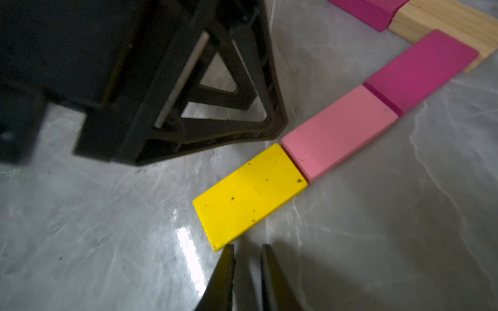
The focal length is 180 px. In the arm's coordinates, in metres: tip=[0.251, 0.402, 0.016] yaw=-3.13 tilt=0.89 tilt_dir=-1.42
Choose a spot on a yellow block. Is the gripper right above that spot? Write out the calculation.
Yellow block: pixel (250, 194)
Spot straight below the gripper: (250, 253)
Error right in the picture ≈ 0.002 m
Error up in the picture ≈ 0.028 m
Picture right, in the arm's axes = (cos(yaw), sin(yaw)) = (cos(-3.13), sin(-3.13)) = (-1.000, -0.012)
Picture up, in the arm's axes = (-sin(yaw), cos(yaw)) = (0.012, -1.000)
Move = error right × picture right + error up × picture up = 0.002 × (-1.000, -0.012) + 0.028 × (0.012, -1.000) = (-0.002, -0.028) m
New position = tip + move = (0.251, 0.402) + (-0.002, -0.028) = (0.249, 0.374) m
Length of the move = √((-0.002)² + (-0.028)²) = 0.028 m
Lined up (within 0.02 m)? 0.028 ≥ 0.02, so no
